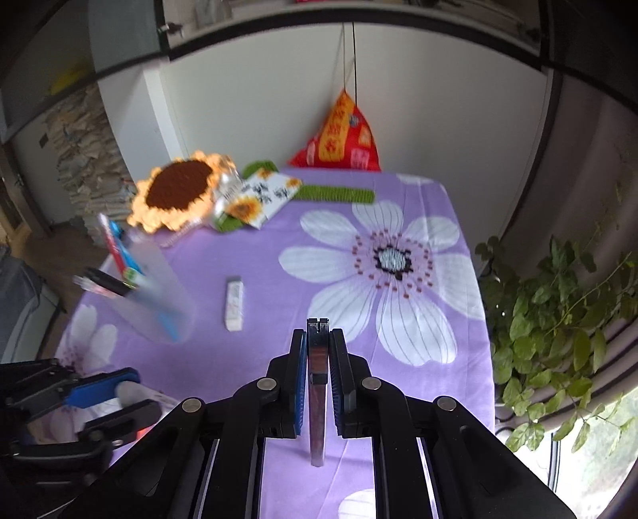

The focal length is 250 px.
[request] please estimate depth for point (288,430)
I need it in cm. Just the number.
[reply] 7
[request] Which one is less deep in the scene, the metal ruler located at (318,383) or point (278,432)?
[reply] point (278,432)
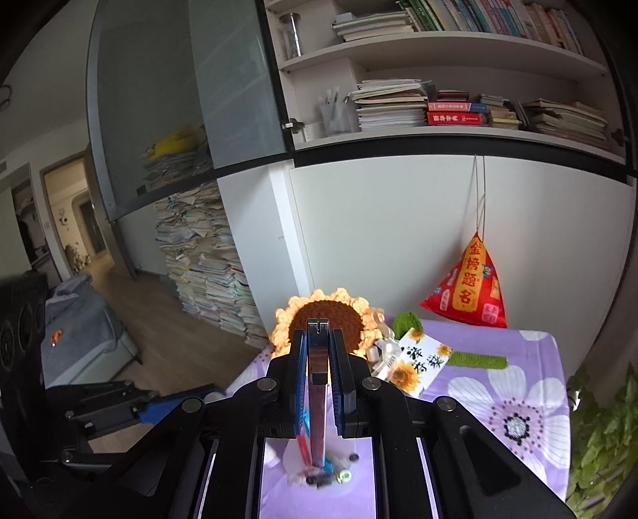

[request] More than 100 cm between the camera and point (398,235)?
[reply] no
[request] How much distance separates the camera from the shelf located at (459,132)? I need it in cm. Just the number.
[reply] 43
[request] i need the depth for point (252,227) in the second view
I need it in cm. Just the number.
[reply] 76
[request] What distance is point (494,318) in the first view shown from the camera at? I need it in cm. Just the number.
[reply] 45
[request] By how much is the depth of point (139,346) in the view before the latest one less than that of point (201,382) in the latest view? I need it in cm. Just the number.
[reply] 84
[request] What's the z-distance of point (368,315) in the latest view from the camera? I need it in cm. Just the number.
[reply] 44
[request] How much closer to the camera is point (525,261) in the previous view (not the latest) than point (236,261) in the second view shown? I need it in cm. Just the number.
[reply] 46
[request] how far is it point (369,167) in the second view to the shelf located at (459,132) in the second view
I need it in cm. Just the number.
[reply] 25
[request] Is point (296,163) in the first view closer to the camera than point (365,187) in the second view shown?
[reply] yes
